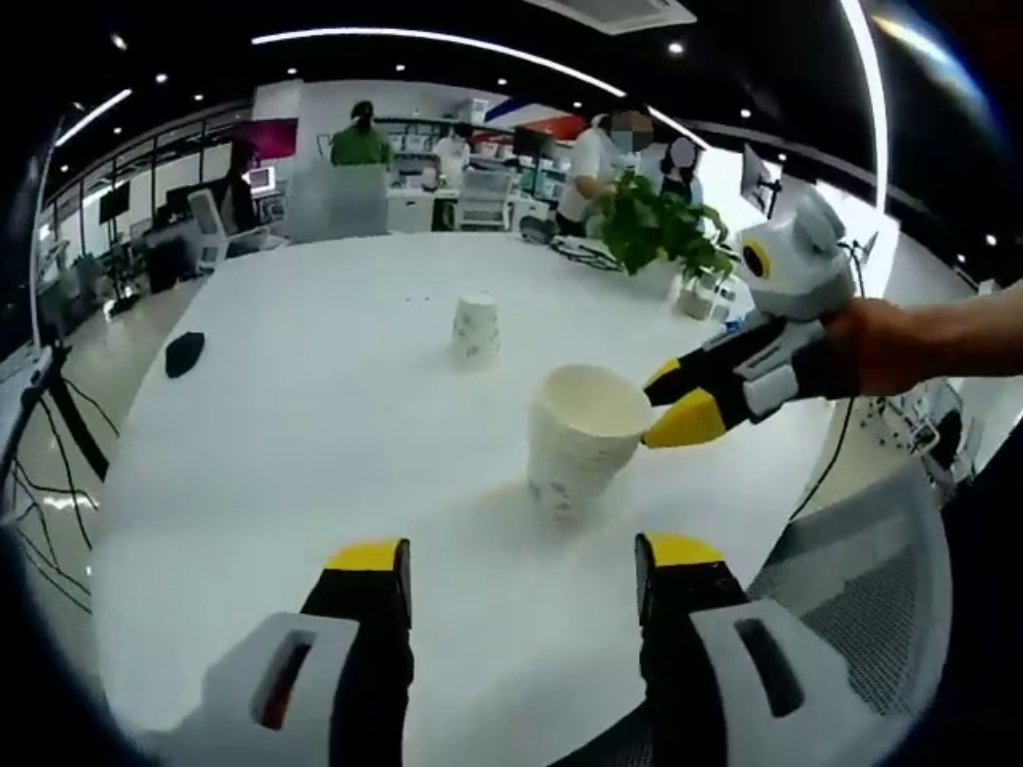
Hey, how wide's the cup at pixel (473, 328)?
=> ~5cm
Before I go further, how long is the cup at pixel (473, 328)?
=> ~9cm
Compare the plant with the cup at pixel (473, 328): which one is closer to the camera?
=> the cup
